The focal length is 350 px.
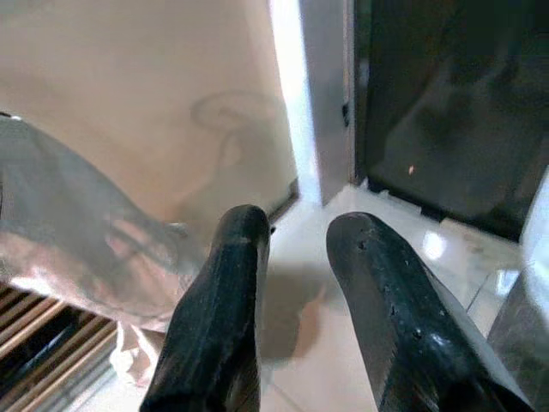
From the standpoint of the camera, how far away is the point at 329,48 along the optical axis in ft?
2.374

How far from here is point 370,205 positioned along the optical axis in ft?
3.216

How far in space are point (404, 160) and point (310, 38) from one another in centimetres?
39.4

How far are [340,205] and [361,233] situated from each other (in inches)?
36.73

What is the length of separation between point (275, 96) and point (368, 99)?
0.232 m

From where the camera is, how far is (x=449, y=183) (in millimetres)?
843

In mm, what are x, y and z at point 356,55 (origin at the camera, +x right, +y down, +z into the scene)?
(180, -329, 772)

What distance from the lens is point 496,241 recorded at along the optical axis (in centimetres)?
83.2

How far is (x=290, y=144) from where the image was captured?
88.7 cm

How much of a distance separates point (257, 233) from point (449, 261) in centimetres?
85.7

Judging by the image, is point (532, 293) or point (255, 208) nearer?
point (255, 208)

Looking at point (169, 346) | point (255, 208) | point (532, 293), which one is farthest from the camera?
point (532, 293)

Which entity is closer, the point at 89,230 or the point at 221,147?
the point at 89,230

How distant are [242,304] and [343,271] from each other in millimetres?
40

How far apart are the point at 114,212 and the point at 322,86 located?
53.7 centimetres

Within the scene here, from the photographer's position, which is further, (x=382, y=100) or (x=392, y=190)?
(x=392, y=190)

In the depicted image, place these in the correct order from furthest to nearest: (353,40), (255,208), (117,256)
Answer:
(353,40) → (117,256) → (255,208)

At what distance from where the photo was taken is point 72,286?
0.365m

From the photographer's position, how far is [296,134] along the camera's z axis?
859 millimetres

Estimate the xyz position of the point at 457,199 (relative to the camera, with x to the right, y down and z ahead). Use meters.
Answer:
(0.449, -0.009, 0.856)

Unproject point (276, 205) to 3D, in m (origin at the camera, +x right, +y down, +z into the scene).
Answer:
(0.003, 0.007, 0.962)

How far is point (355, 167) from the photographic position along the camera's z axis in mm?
979

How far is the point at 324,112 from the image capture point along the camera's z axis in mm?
806
